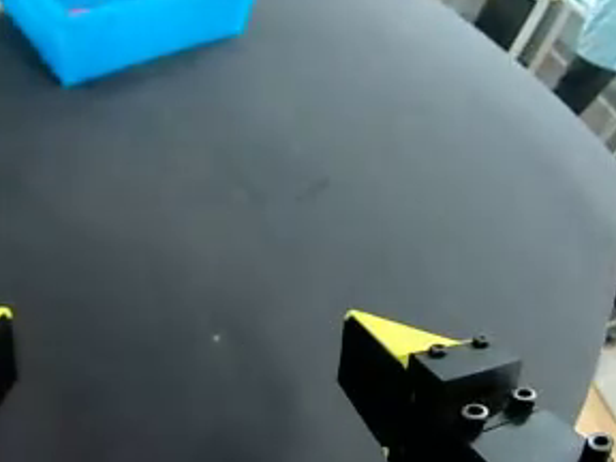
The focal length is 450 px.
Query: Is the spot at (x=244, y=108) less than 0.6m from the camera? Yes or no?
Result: yes
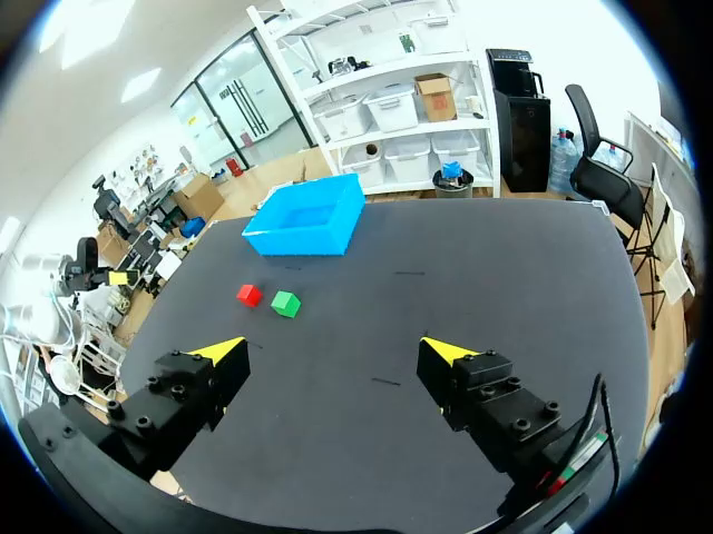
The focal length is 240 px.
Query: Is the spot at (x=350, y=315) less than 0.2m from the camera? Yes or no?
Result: no
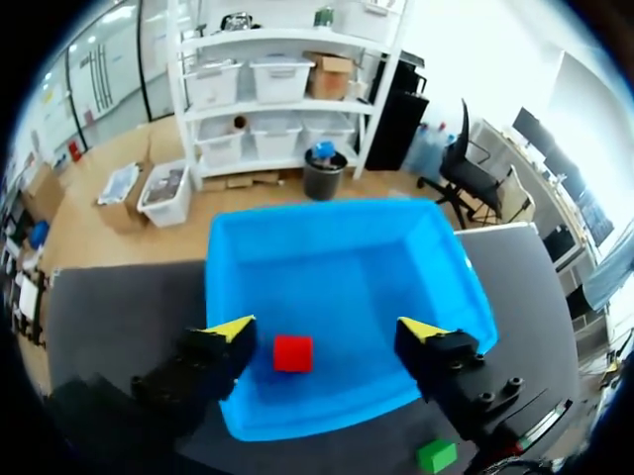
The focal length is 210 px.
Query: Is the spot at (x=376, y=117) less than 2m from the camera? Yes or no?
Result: yes
